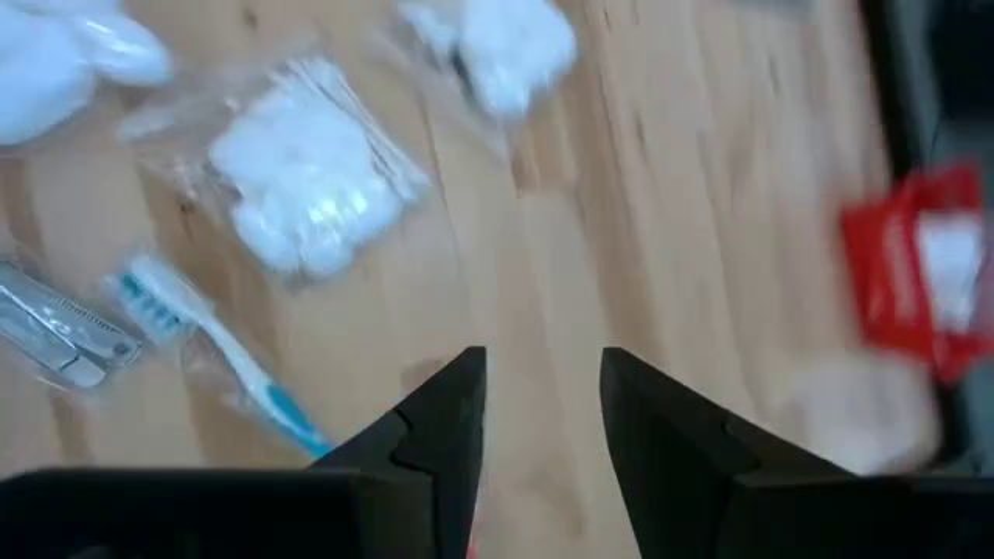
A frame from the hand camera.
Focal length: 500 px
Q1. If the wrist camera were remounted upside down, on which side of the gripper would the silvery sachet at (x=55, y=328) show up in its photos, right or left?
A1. right

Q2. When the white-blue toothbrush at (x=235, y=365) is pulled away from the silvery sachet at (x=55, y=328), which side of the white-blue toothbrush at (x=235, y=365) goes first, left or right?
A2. right

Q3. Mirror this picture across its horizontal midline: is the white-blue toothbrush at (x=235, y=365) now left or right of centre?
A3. left

